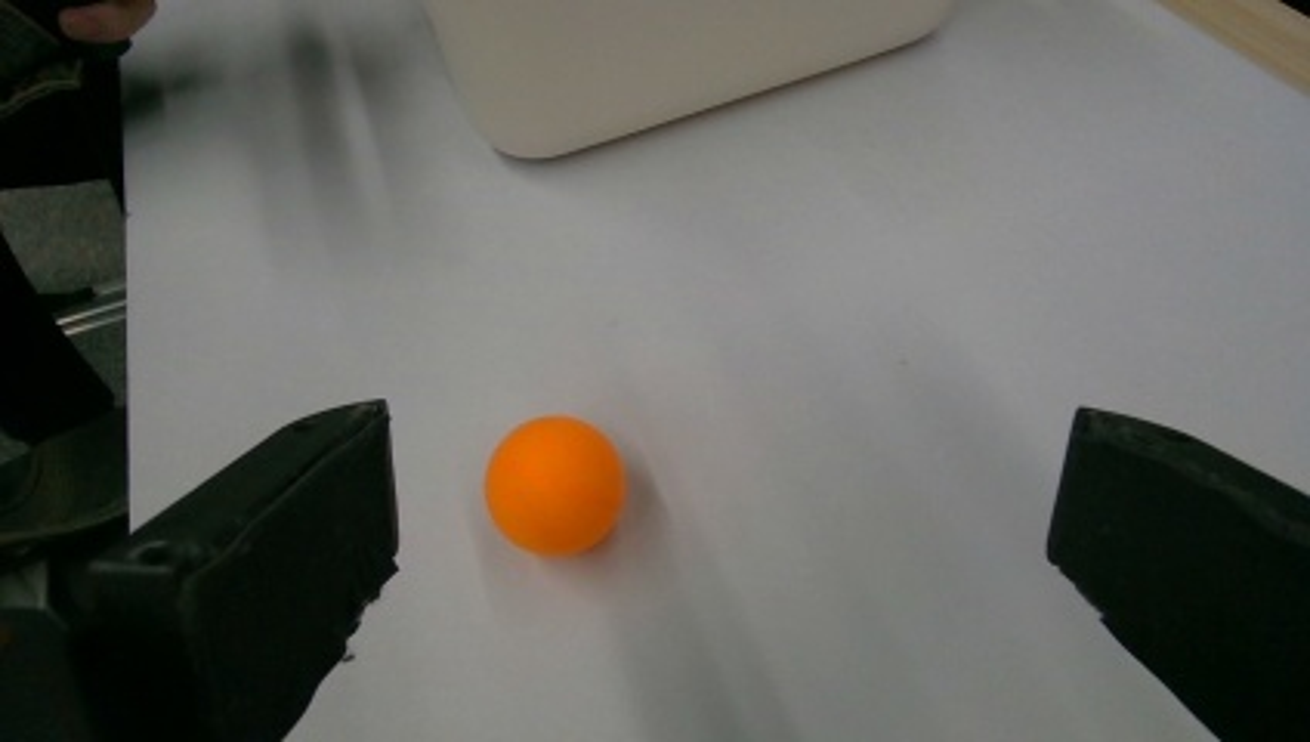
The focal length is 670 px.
**Any idea how wide the orange ball is (cm)?**
About 3.8cm.

**Which is nearest the camera out of the orange ball and the empty-looking white handled bin?**
The orange ball, it seems.

**What distance separates the orange ball near 557,465 from the empty-looking white handled bin near 576,69 (cm)?**
Roughly 15.9cm.

